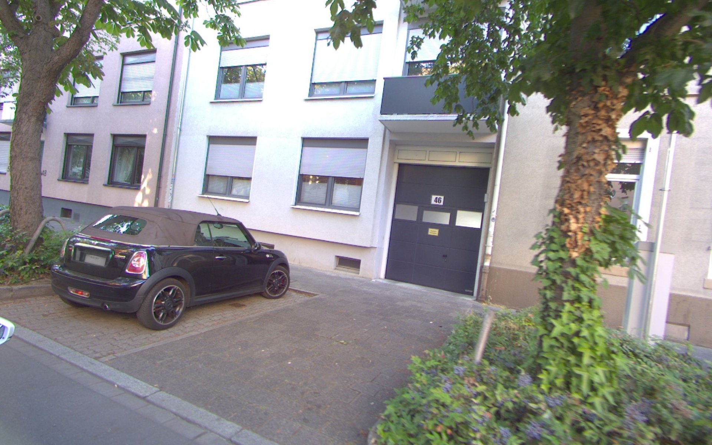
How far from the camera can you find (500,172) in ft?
26.6

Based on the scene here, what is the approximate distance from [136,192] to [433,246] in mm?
10851

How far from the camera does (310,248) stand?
10292 mm

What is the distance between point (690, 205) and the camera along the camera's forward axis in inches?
267

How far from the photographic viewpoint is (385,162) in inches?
370

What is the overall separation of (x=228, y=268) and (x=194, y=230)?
795mm

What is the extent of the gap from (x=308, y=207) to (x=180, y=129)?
5.71 m

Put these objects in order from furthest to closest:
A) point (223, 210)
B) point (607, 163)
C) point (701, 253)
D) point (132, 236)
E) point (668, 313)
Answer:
point (223, 210), point (701, 253), point (668, 313), point (132, 236), point (607, 163)

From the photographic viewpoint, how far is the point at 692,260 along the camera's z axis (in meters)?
6.73

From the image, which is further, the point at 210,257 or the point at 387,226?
the point at 387,226

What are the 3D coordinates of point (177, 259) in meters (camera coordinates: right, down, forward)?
(-2.27, 0.33, 4.62)

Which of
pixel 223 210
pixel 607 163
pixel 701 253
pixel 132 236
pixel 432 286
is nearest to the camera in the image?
pixel 607 163

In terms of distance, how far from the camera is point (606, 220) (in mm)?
2465

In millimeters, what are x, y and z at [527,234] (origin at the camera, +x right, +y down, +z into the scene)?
(3686, 32, 7929)

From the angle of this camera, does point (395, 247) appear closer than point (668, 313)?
No

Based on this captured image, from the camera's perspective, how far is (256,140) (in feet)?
36.3

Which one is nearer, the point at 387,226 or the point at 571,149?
the point at 571,149

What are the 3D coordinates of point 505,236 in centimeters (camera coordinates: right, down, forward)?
(328, 9, 810)

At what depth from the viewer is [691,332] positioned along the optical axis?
21.9 feet

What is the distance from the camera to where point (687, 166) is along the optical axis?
6.83 metres

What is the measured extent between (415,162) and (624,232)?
7.22m

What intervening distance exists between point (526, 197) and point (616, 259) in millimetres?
5899

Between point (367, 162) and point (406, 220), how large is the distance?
1.79 metres
